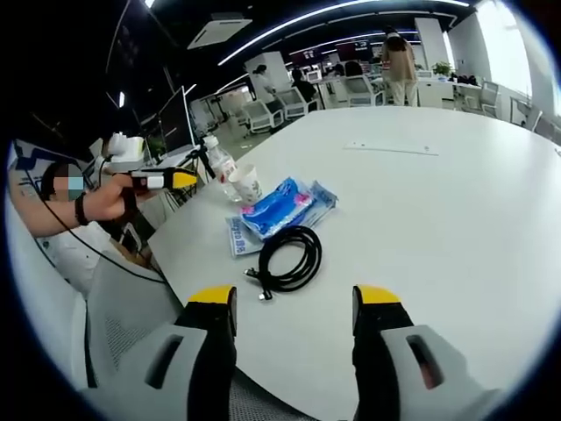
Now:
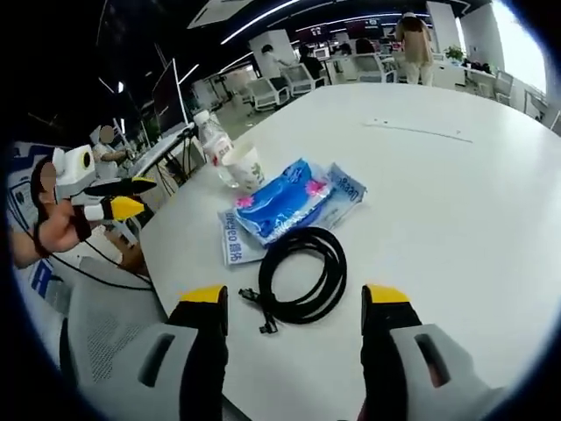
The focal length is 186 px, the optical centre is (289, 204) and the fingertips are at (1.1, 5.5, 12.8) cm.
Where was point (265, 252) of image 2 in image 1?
[262, 245]
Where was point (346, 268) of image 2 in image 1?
[321, 250]
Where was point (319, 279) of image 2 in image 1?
[302, 258]
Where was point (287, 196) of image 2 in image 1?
[279, 205]
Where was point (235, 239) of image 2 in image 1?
[240, 237]
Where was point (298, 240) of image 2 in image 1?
[287, 235]
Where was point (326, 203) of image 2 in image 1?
[309, 210]
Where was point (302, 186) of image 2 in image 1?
[291, 198]
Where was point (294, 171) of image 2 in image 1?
[285, 186]
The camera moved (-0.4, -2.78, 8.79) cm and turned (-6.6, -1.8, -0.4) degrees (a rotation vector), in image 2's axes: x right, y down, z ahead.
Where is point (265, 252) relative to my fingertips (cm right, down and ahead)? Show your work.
Same point in image 1: (262, 245)
Lens distortion: small
With the camera's turn undone = (262, 245) rotated by (6.6, 1.8, 0.4) degrees = (268, 223)
Disparity in y = 223 − 252 = -29 px
Pixels from centre = 223 − 204 = 19 px
Depth = (focal length × move down − pixels from centre × move ahead) / disparity = (186 × (-2.78) − 19 × 8.79) / (-29) = (-517.08 − 167.01) / (-29) = -684.09 / (-29) = 23.6 cm
Right of the camera ≈ -3.2 cm
Down from the camera ≈ 6.3 cm
From the fingertips = (right, down, depth) − fingertips = (-3.2, 6.3, 23.6) − (1.1, 5.5, 12.8) = (-4.3, 0.8, 10.8) cm
Between the fingers? no
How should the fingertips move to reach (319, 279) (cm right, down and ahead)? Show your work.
Same point in image 1: (302, 258)
Lens distortion: too large to triangulate
Estimated depth ≈ 17.1 cm
Right of the camera ≈ 3.0 cm
Down from the camera ≈ 7.4 cm
From the fingertips = (right, down, depth) − fingertips = (3.0, 7.4, 17.1) − (1.1, 5.5, 12.8) = (1.9, 1.9, 4.3) cm
Between the fingers? no
